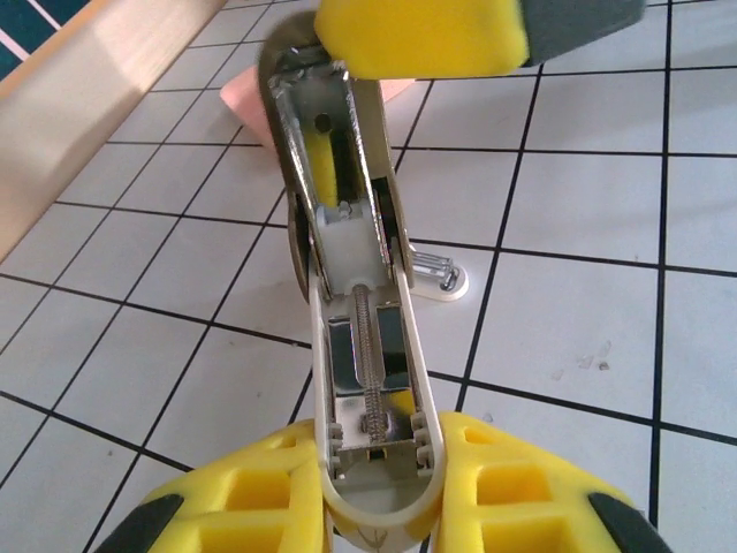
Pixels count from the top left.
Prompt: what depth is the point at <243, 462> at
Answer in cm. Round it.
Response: 7 cm.

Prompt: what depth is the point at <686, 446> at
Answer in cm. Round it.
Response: 23 cm.

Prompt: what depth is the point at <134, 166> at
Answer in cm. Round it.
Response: 52 cm.

